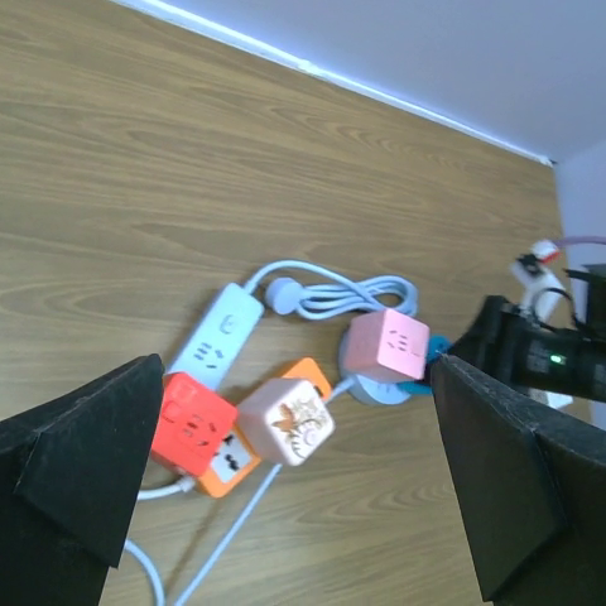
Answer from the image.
Along the direction of approach, how far does the pink cube at pixel (386, 341) lie ahead of the tips? 198 mm
Where does the pink cube at pixel (386, 341) sit, left or right, with respect to the gripper? right
